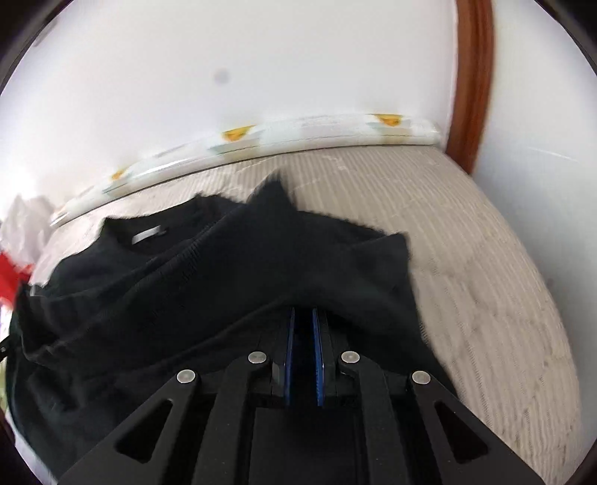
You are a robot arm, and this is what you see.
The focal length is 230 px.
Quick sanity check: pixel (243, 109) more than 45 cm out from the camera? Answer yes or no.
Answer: no
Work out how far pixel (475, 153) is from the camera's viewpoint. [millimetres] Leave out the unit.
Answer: 336
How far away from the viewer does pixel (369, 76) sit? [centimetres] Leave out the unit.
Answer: 26.7
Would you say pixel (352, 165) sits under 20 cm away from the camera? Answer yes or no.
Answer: no
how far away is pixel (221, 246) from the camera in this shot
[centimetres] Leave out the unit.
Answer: 12.4
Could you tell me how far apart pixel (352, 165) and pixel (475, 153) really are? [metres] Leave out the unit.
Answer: 0.290
